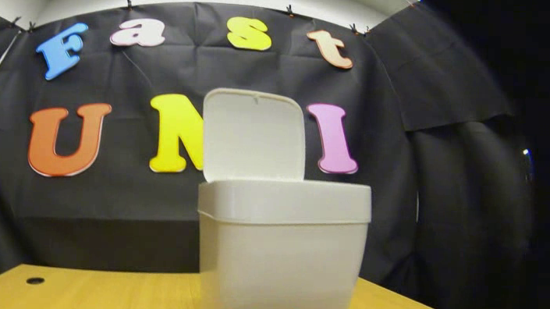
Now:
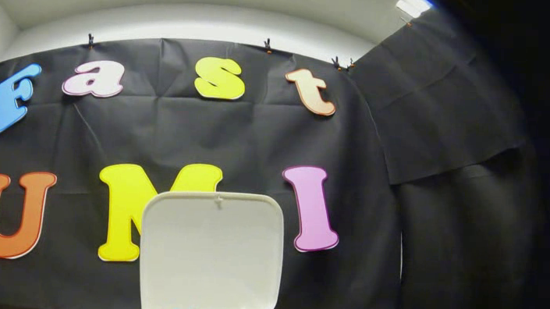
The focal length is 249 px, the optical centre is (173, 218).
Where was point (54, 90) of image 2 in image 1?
[101, 42]
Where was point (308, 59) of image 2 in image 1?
[327, 23]
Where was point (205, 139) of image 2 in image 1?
[239, 78]
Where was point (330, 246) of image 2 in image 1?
[350, 172]
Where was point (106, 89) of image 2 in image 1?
[150, 40]
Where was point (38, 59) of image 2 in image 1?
[82, 20]
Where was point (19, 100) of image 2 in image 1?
[70, 51]
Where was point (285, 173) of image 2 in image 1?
[309, 108]
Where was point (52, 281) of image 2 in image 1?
[108, 193]
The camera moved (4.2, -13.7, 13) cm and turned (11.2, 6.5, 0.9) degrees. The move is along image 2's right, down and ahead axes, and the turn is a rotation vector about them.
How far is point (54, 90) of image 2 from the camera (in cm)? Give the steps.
Match in image 1: (101, 42)
Lens distortion: too large to triangulate
Estimated depth ≈ 73.1 cm
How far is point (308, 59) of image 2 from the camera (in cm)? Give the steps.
Match in image 1: (327, 23)
Lens distortion: too large to triangulate
Estimated depth ≈ 78.0 cm
